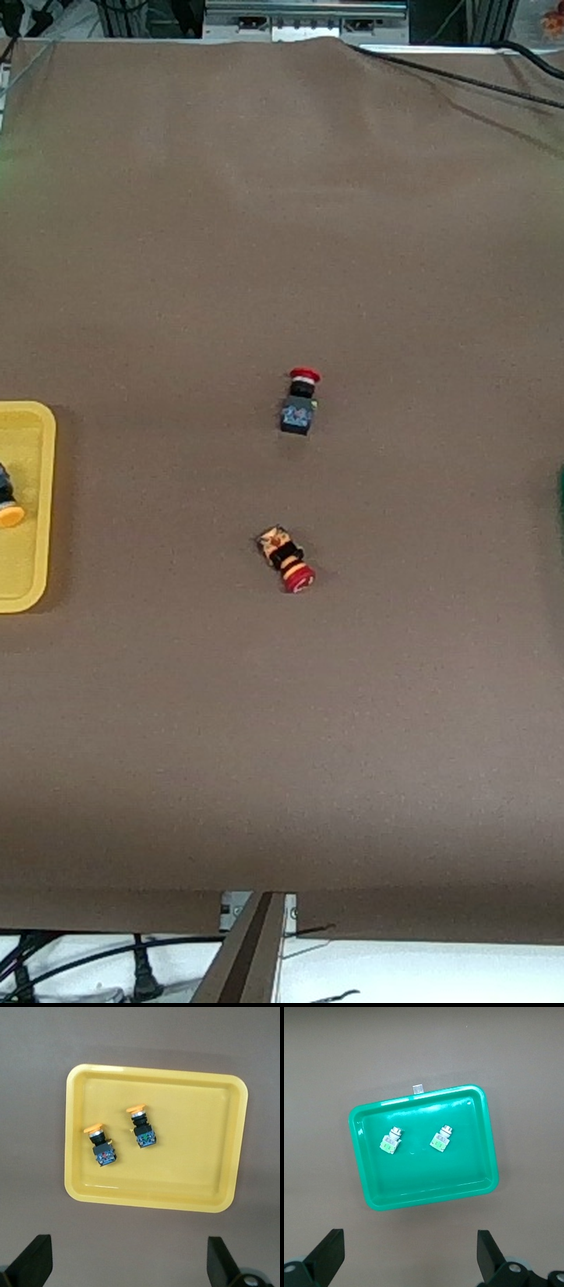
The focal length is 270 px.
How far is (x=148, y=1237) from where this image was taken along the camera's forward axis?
1.863 feet

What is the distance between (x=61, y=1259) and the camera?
0.593 m

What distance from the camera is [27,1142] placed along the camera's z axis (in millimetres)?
551

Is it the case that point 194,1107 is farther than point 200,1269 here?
No

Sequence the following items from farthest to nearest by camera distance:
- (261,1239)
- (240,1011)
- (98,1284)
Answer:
1. (98,1284)
2. (261,1239)
3. (240,1011)

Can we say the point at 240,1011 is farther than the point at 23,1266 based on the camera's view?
Yes

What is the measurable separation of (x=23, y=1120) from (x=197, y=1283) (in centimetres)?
50.8

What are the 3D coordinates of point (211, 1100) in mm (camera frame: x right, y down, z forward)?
(138, -89, 508)

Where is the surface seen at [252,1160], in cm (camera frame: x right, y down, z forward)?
(22.5, 2.6, 52.2)

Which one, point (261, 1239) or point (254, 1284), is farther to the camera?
point (261, 1239)

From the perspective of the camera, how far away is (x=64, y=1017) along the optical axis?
1.646ft

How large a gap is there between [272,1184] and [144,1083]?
0.328 metres

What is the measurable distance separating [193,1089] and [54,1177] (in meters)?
0.335

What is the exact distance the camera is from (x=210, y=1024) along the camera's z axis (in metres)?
0.484

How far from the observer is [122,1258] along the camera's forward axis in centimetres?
58.1

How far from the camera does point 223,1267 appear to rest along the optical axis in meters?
0.115

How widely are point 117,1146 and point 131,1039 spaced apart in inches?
8.11

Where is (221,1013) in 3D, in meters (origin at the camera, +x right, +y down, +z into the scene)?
(0.149, -0.245, 0.479)

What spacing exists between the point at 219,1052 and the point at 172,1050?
0.287 feet

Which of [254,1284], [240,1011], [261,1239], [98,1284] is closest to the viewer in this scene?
[254,1284]

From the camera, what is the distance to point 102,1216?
568 millimetres

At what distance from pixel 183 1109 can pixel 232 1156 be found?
0.431ft

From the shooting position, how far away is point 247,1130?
51.2cm
